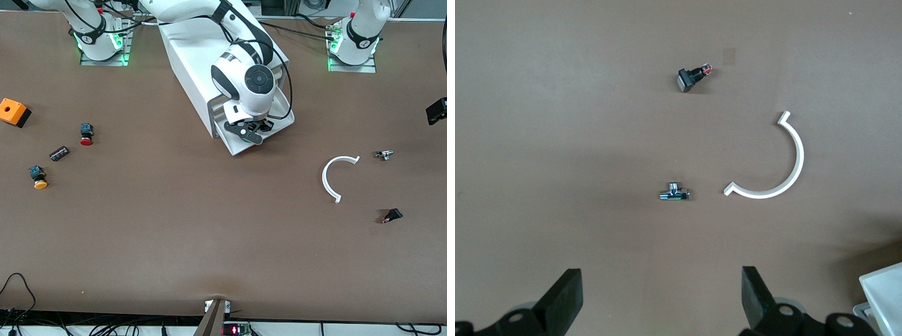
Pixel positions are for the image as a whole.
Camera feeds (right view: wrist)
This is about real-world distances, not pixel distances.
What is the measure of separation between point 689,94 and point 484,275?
67.0 cm

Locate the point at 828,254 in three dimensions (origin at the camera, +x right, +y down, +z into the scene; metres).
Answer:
(0.302, 0.171, 0.547)

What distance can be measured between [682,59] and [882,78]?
14.08 inches

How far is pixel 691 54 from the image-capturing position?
1.671ft

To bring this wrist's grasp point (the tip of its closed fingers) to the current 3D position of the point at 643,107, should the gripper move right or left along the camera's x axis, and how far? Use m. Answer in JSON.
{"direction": "left", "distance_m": 0.065}

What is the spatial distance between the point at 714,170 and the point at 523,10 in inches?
19.51

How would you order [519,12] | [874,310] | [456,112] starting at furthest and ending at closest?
[456,112], [519,12], [874,310]

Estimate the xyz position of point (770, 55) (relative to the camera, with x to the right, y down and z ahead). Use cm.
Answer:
(16.5, -21.2, 49.2)

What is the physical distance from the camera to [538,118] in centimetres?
57.5

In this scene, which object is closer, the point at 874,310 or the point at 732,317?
the point at 874,310

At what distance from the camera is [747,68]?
0.501 m

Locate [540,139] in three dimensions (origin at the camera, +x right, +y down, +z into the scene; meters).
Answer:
(-0.304, -0.068, 0.584)

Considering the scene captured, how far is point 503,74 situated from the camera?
56.7 cm

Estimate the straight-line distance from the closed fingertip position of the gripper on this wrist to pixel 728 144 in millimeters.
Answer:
399

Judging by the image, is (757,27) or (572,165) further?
(572,165)

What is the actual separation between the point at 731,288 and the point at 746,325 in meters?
0.096

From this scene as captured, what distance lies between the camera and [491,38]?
55.5cm

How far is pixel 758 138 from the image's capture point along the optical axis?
523 millimetres

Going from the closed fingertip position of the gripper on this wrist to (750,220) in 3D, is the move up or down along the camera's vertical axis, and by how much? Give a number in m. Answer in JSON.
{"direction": "down", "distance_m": 0.040}

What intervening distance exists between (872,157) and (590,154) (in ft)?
1.818

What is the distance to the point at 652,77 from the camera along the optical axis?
1.731 ft

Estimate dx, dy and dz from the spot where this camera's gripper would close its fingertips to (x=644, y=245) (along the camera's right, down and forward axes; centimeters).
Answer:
(-7.1, 10.2, 43.4)

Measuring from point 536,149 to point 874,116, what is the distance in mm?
678

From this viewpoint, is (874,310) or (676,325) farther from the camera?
(676,325)

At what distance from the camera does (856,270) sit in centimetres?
54.5

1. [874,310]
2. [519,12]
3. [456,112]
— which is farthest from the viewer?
[456,112]

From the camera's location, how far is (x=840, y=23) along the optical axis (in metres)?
0.467
